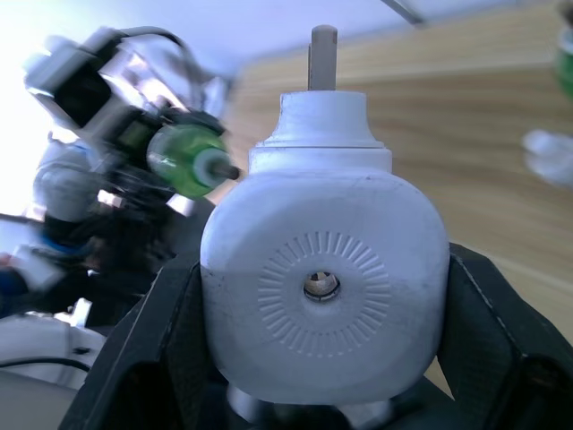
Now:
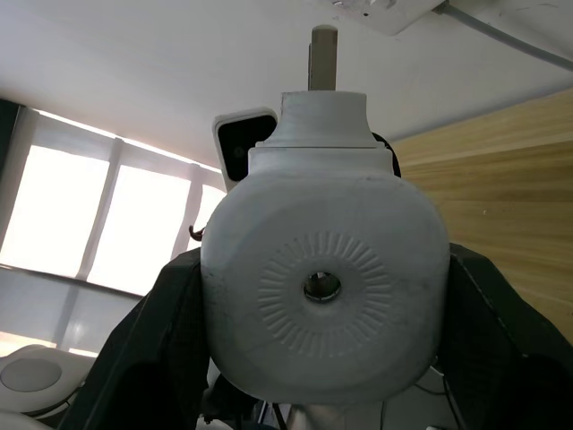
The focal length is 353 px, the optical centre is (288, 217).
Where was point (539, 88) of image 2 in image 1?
[389, 27]
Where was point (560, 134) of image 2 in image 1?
[394, 72]
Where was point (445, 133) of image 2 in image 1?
hidden
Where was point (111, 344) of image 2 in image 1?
on the gripper
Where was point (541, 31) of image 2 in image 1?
out of view
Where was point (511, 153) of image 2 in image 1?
[361, 85]
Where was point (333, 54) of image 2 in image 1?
on the gripper
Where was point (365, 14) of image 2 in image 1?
out of view
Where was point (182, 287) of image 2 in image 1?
on the gripper
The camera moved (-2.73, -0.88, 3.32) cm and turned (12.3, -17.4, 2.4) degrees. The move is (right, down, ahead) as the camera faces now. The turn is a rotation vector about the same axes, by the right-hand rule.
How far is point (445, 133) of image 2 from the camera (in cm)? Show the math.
In image 1: hidden, so can't triangulate
Estimated depth ~ 50.9 cm
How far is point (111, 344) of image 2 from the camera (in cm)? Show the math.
In image 1: it moves with the camera, so can't triangulate
Estimated depth ~ 6.3 cm
